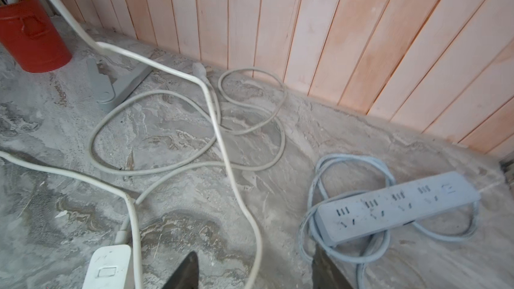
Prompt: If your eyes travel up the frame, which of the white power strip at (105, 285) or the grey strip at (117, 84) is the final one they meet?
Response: the grey strip

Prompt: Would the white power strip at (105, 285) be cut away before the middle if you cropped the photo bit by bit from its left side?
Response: yes

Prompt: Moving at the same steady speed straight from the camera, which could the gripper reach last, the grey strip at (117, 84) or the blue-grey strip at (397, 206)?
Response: the grey strip

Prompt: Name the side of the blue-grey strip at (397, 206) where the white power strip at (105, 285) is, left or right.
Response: left

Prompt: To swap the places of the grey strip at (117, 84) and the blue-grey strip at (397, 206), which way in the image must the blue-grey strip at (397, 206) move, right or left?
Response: left

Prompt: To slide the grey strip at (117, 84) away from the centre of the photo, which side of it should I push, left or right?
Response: right

